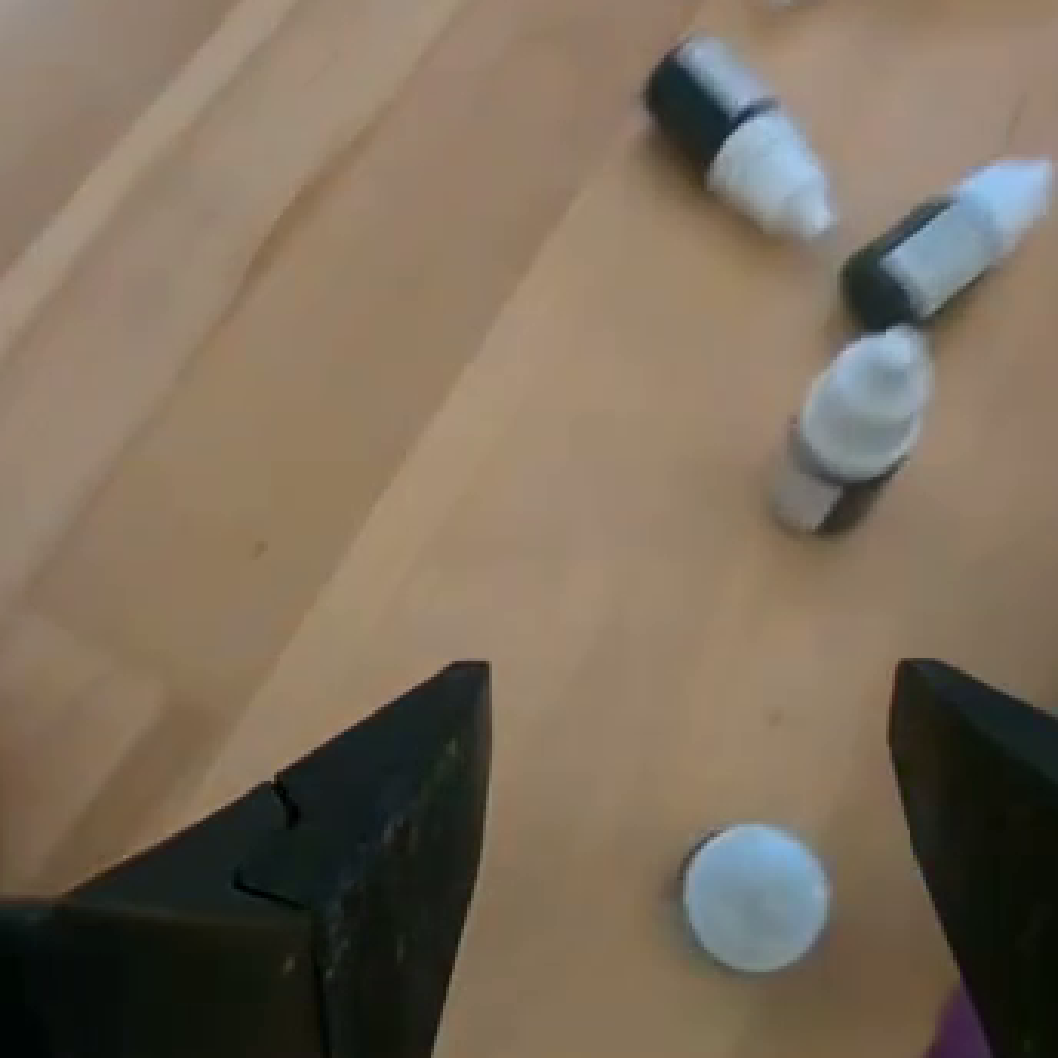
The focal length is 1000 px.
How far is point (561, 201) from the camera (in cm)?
20.4
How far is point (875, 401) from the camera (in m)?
0.14
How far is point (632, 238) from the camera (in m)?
0.20
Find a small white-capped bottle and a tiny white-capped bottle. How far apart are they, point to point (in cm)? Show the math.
Small white-capped bottle: at (911, 272), depth ≈ 17.7 cm
Tiny white-capped bottle: at (727, 124), depth ≈ 19.1 cm
Difference across the image ≈ 4.4 cm
Depth difference = 19.1 − 17.7 = 1.4 cm
Total distance = √(difference across the image² + depth difference²) = √(4.4² + 1.4²) = 4.6 cm
